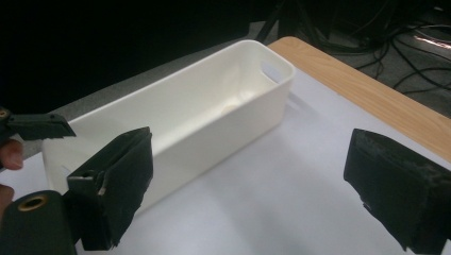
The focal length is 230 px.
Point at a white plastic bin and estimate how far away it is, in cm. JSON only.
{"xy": [207, 108], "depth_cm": 35.5}
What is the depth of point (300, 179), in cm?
28.7
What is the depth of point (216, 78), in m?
0.329
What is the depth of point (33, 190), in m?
0.308
